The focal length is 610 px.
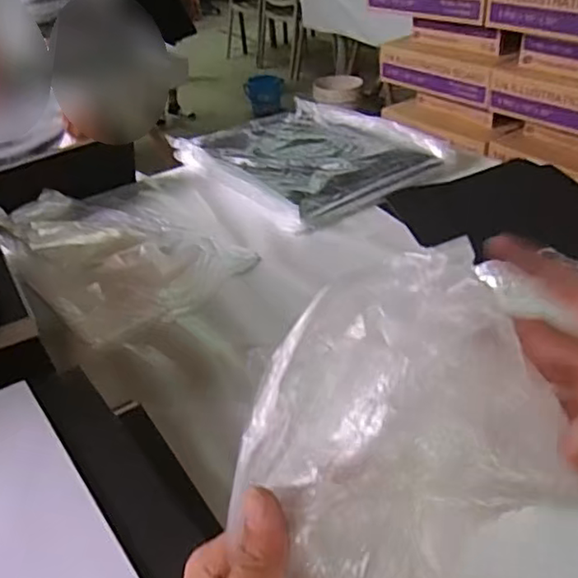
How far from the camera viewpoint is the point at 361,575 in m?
0.22

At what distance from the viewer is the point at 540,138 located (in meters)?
1.96

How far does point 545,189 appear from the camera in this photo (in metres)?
1.21

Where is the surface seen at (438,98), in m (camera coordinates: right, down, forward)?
(0.517, -0.660, 2.115)

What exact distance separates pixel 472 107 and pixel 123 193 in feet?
4.14

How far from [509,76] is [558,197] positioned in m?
0.82

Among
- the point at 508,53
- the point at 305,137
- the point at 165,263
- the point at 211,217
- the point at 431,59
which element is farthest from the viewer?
the point at 431,59

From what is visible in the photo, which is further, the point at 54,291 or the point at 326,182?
the point at 326,182

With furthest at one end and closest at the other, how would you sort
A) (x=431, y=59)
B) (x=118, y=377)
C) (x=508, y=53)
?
(x=431, y=59)
(x=508, y=53)
(x=118, y=377)

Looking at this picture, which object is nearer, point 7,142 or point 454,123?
point 7,142

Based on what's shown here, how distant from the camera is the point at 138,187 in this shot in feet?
4.38

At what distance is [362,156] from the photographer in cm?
131.1

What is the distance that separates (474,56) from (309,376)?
1.95 metres

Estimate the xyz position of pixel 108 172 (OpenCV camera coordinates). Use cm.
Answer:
(-38.5, -24.8, 130.3)

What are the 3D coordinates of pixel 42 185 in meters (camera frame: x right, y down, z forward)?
(-0.486, -0.204, 1.204)

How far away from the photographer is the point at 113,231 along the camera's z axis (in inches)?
43.45

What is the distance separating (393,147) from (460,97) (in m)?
0.83

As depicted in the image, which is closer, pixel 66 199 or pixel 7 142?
pixel 66 199

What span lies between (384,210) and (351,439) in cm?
98.9

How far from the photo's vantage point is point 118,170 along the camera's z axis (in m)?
1.32

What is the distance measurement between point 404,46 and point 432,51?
13.6 centimetres

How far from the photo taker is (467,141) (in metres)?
2.09

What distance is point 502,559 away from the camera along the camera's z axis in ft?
1.88
